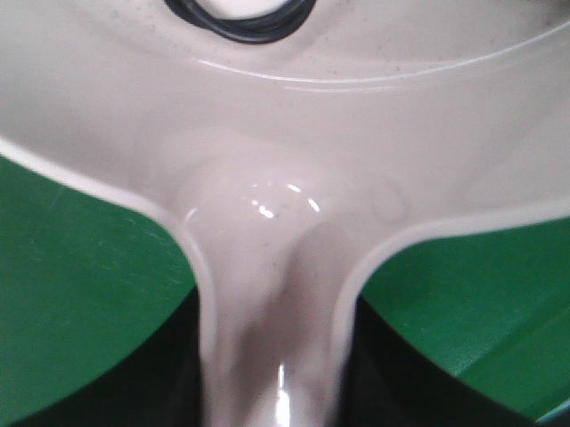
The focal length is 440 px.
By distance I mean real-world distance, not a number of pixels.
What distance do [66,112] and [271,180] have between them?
0.054 m

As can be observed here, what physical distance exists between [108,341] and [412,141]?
177 mm

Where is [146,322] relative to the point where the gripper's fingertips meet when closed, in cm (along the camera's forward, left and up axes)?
(8.8, 5.9, -3.0)

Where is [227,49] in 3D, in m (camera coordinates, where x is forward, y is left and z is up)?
(0.133, 0.013, 0.044)

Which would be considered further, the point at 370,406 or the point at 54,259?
the point at 54,259

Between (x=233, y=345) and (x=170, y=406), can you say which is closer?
(x=170, y=406)

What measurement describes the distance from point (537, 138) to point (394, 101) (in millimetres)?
39

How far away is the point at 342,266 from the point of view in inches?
4.45

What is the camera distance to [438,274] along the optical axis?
16.7 centimetres

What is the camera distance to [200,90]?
132 millimetres

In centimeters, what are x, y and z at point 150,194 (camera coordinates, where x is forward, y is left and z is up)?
(11.8, 3.2, 0.0)

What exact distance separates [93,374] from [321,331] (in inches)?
7.27

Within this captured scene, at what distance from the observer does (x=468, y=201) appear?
0.393ft

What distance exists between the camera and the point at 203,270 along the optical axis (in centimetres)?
11.6

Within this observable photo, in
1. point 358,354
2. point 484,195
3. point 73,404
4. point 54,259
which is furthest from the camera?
point 54,259

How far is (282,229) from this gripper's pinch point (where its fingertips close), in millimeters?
23

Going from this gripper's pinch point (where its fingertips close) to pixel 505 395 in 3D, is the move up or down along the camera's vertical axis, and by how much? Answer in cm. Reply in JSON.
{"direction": "down", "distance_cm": 5.5}

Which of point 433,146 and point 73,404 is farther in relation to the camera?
point 433,146

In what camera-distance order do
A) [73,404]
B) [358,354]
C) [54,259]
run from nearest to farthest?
[73,404] → [358,354] → [54,259]

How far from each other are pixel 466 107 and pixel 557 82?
2.3 cm

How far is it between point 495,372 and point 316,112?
0.137 m

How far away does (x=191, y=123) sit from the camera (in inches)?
5.00

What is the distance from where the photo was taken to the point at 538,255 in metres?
0.156

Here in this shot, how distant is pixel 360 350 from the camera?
3.60 inches

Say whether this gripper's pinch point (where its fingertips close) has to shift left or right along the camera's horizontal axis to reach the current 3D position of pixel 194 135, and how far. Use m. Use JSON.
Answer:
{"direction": "left", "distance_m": 0.022}

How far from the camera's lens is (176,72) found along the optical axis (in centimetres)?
13.2

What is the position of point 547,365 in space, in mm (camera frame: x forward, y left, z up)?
(178, -111, -69)
